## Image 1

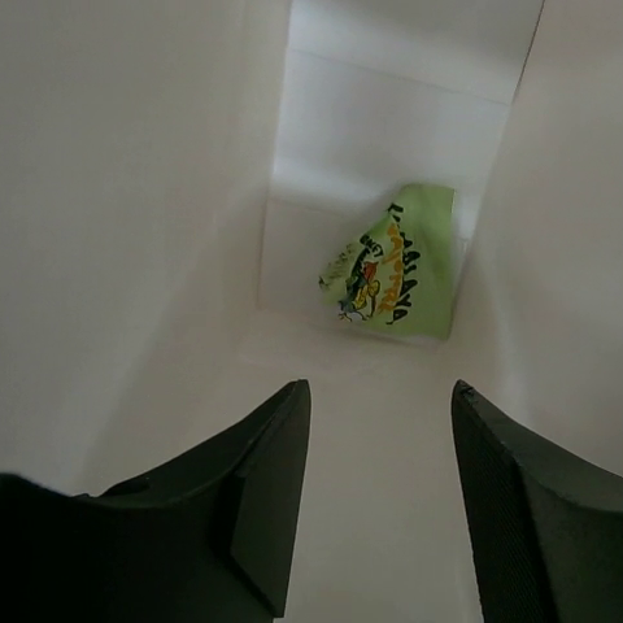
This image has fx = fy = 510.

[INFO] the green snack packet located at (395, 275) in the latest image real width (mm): 66
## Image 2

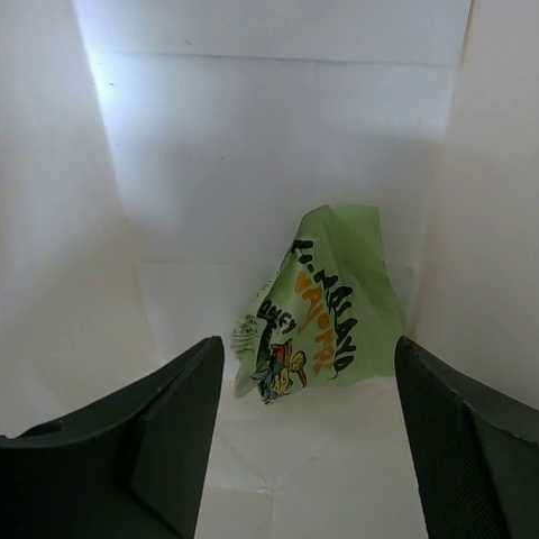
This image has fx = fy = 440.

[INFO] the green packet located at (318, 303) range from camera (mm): 162
